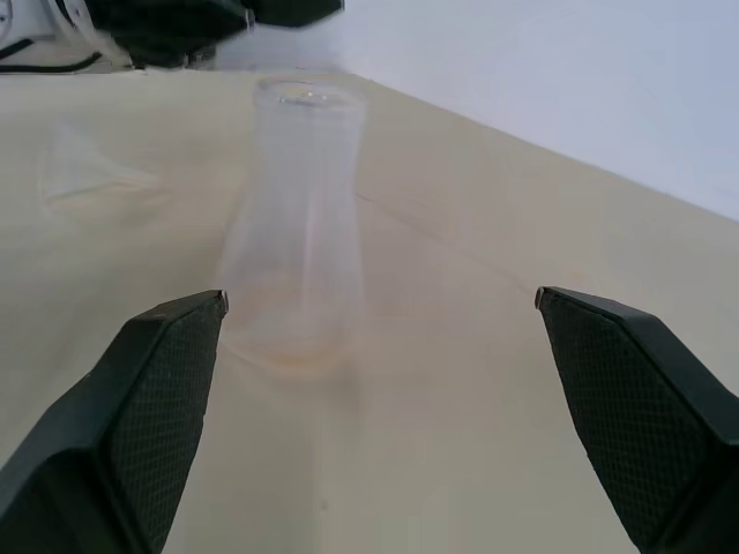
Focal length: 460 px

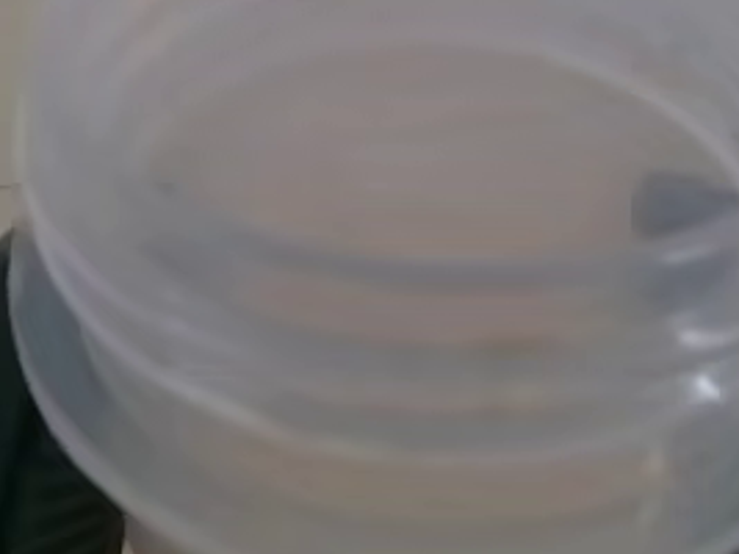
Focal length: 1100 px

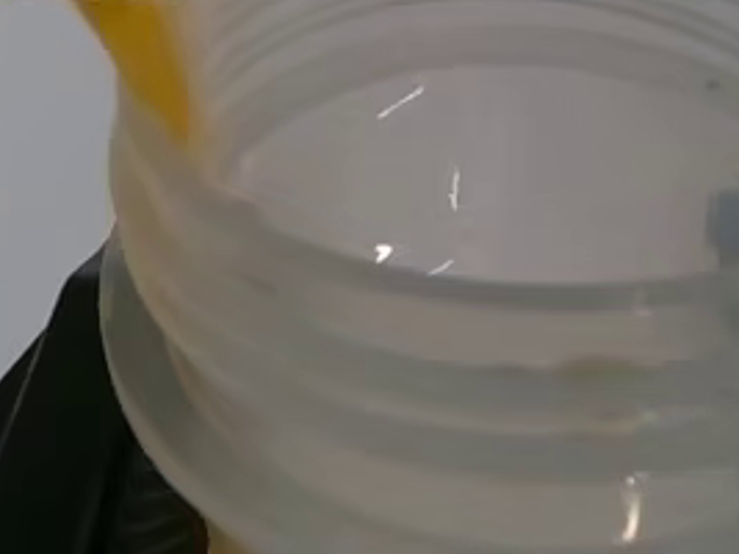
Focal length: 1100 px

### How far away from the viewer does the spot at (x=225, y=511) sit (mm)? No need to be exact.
68 mm

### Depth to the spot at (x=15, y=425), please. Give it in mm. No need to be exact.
68 mm

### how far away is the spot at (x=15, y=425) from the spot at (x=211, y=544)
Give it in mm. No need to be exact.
15 mm

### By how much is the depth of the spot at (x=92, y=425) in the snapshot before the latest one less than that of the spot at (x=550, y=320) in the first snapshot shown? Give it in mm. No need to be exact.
33 mm

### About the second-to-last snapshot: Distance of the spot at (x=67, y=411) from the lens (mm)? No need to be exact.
65 mm

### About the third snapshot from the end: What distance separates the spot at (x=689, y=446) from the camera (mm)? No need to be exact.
58 mm

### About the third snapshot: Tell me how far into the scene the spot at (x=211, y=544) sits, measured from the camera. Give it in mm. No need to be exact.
73 mm

